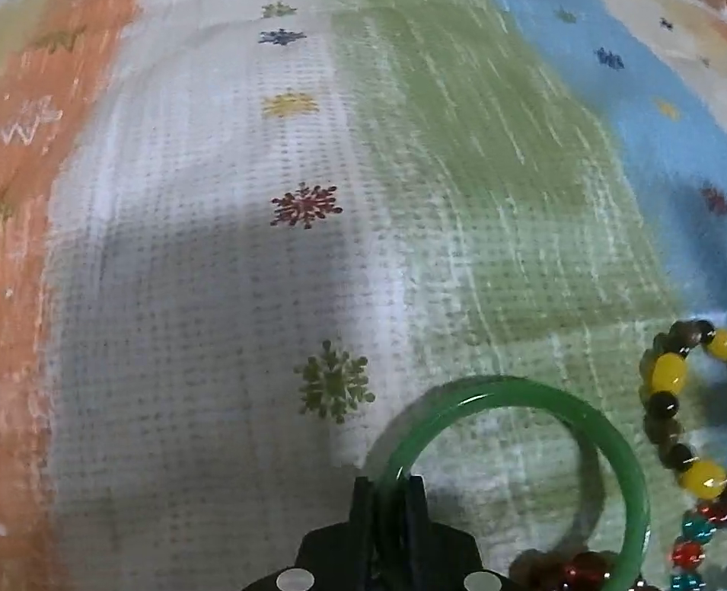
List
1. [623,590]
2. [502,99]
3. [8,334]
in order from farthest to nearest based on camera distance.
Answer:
[502,99]
[8,334]
[623,590]

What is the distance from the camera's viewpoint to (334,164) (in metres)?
0.163

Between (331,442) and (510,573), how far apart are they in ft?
0.197

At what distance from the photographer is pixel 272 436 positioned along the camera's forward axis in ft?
0.383

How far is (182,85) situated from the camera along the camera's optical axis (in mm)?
186

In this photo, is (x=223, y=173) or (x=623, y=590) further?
(x=223, y=173)

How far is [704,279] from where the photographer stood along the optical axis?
15.7 cm

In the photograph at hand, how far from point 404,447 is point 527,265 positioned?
7.4 centimetres

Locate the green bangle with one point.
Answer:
(623,465)

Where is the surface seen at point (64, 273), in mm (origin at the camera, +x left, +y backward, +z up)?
(100, -135, 12)

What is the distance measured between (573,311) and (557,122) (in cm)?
10.0

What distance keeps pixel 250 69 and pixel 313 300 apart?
126 millimetres

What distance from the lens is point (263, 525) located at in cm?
10.5

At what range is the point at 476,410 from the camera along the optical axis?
0.400 ft

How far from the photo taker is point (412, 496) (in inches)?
4.04

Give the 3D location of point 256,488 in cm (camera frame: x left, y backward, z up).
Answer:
(2.8, -11.0, -4.8)

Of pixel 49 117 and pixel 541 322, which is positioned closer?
pixel 541 322

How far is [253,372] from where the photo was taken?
0.124m
